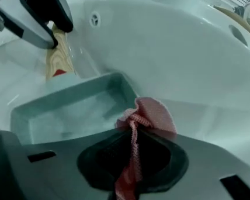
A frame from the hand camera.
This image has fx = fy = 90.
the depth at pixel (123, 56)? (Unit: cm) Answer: 10.7cm.
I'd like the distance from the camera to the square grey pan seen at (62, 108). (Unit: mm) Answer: 118mm.
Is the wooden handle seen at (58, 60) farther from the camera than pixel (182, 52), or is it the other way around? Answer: The wooden handle seen at (58, 60).
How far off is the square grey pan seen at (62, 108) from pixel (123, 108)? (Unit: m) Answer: 0.091m.
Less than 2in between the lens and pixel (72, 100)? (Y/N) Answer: N.
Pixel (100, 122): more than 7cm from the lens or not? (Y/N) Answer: Y.
